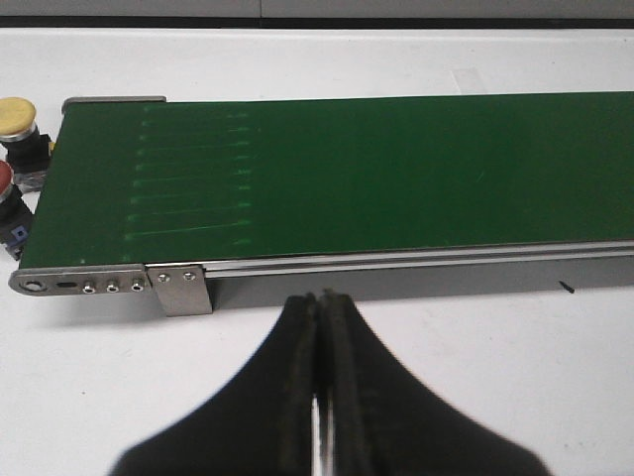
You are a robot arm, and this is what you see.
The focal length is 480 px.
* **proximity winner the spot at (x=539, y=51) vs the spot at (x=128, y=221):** the spot at (x=128, y=221)
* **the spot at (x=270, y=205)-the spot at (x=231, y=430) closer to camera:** the spot at (x=231, y=430)
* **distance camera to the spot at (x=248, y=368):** 8.4 centimeters
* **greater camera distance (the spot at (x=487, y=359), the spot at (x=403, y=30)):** the spot at (x=403, y=30)
